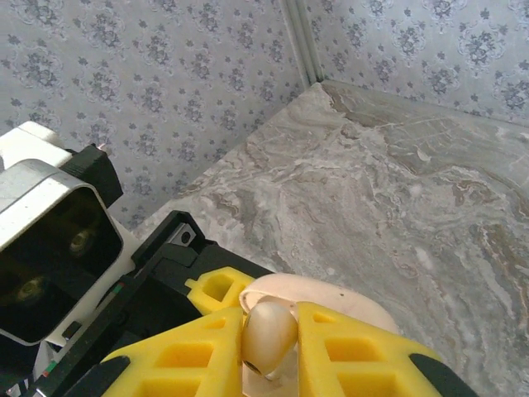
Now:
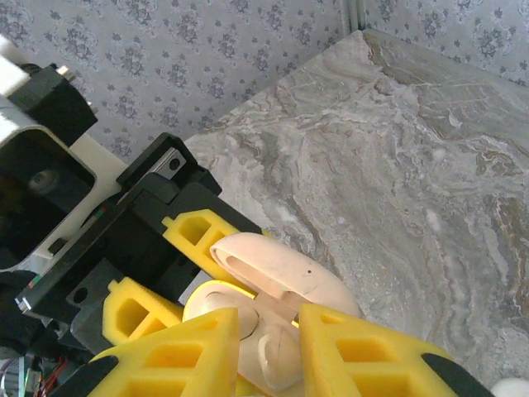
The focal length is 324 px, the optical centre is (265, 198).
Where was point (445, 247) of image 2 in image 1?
[442, 286]
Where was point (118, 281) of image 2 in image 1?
moved
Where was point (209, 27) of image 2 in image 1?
[174, 96]
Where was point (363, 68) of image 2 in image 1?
[327, 116]
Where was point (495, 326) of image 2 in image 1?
[515, 368]
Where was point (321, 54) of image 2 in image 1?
[286, 107]
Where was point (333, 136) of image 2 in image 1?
[309, 185]
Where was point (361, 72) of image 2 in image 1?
[326, 120]
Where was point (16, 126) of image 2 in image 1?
moved
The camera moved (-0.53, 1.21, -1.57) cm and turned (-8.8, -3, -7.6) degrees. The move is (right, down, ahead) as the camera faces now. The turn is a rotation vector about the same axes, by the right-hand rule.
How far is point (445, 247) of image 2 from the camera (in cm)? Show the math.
Match in image 1: (442, 286)
Lens distortion: small
Without the rotation = (442, 286) rotated by (8.8, 3, 7.6) degrees = (448, 260)
Shift in y = 260 - 247 = 13 px
Pixels from centre = 260 - 198 = 62 px
Depth = (focal length × move down - pixels from centre × move ahead) / shift = (324 × 1.21 - 62 × (-1.57)) / 13 = (392.04 - (-97.34)) / 13 = 489.38 / 13 = 37.6 cm
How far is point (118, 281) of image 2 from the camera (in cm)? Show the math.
Match in image 1: it moved, so can't triangulate
Depth ≈ 12.0 cm
